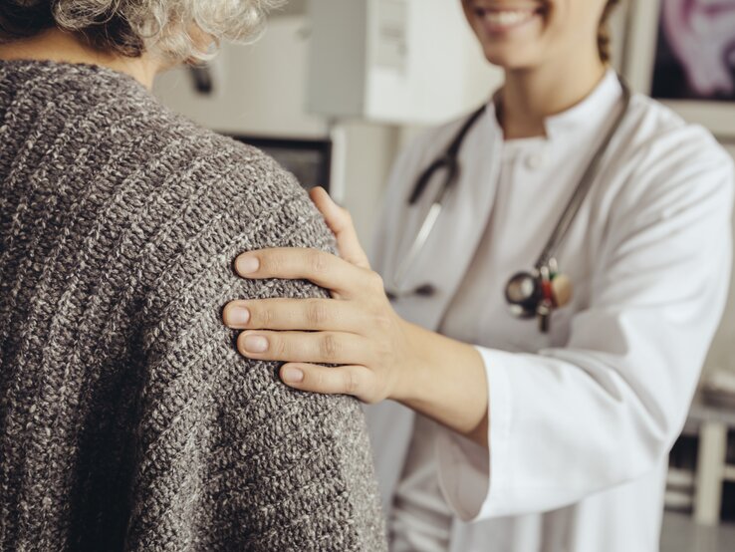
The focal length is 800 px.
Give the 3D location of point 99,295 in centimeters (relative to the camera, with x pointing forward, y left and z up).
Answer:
(56, 19, -1)

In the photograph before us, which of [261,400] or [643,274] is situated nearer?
[261,400]

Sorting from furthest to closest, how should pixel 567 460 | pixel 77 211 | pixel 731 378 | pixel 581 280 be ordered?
1. pixel 731 378
2. pixel 581 280
3. pixel 567 460
4. pixel 77 211

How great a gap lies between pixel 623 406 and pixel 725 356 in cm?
214

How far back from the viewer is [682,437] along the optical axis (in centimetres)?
276

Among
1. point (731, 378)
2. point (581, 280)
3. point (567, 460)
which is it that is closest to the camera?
point (567, 460)

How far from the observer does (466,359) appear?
89cm

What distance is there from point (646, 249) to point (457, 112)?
1.75 metres

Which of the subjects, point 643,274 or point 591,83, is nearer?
point 643,274

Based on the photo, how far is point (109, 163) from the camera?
0.57 m

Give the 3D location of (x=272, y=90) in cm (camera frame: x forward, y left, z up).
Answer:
(290, 34, 67)

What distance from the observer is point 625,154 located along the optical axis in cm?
114

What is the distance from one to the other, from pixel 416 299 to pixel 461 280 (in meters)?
0.08

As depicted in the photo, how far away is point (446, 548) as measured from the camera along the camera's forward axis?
1.17 metres

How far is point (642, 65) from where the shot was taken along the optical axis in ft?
9.07

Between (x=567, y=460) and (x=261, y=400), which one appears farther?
(x=567, y=460)

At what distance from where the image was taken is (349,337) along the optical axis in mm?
681

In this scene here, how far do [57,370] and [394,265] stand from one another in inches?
33.3

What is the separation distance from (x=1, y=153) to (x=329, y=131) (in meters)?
1.73

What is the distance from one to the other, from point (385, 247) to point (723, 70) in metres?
1.83

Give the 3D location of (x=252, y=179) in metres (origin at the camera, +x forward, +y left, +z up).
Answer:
(0.60, 0.09, 0.07)

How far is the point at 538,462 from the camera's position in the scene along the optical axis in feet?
3.16

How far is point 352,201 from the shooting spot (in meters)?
2.86
